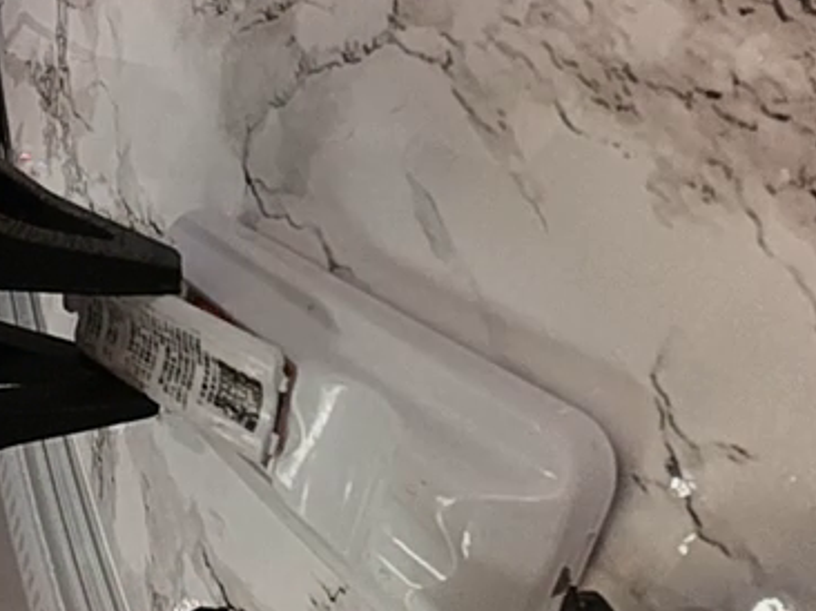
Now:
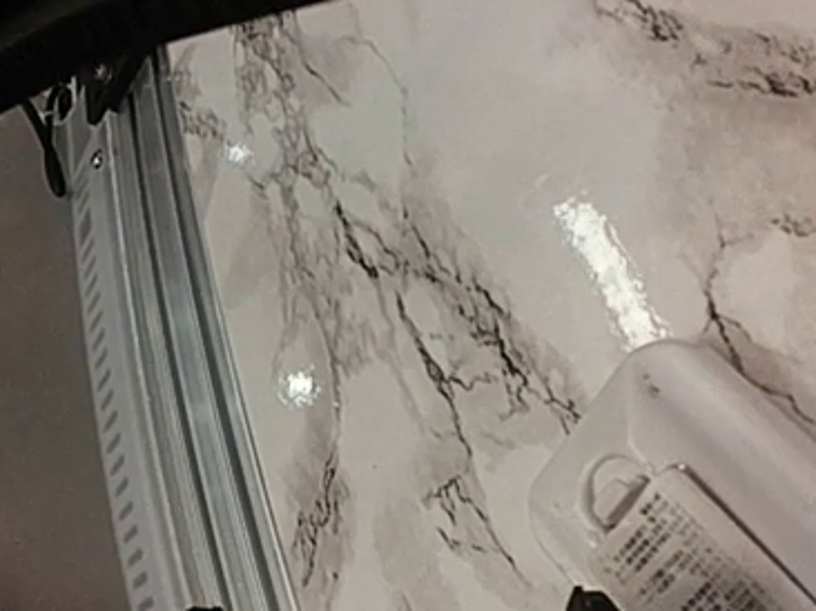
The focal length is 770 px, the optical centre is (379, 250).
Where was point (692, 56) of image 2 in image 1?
[233, 18]
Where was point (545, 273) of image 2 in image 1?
[177, 195]
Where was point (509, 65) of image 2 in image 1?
[159, 66]
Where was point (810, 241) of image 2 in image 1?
[287, 107]
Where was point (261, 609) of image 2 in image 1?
[85, 535]
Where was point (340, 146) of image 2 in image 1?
[90, 161]
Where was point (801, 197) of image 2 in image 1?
[282, 80]
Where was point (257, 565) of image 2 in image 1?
[78, 499]
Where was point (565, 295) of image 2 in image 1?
[187, 205]
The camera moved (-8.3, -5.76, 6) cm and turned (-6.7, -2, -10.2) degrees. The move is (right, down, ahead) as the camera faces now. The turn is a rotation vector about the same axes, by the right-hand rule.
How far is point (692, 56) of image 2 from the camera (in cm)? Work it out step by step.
Same point in image 1: (233, 18)
Lens distortion: too large to triangulate
Estimated depth ≈ 14.3 cm
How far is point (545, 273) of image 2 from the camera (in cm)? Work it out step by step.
Same point in image 1: (177, 195)
Lens distortion: small
Corrected for the turn = (177, 195) rotated by (6.7, 2, 10.2) degrees = (223, 71)
Shift in x = 223 - 545 = -322 px
Pixels from centre = 223 - 379 = -156 px
Depth = (focal length * move right - pixels from centre * move ahead) / shift = (770 * (-8.3) - (-156) * 6) / (-322) = (-6391 - (-936)) / (-322) = -5455 / (-322) = 16.9 cm
